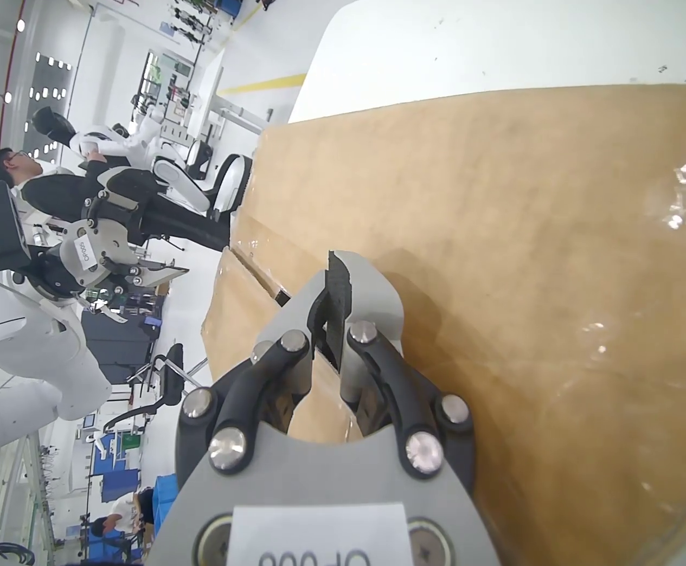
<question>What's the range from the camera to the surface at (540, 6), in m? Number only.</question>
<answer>0.202</answer>
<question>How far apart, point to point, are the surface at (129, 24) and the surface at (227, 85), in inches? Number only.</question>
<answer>149.5</answer>
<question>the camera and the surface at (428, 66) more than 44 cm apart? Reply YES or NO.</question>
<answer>NO.</answer>
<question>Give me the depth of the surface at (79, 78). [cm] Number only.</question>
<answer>465.6</answer>
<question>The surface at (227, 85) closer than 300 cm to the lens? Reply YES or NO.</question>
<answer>NO.</answer>
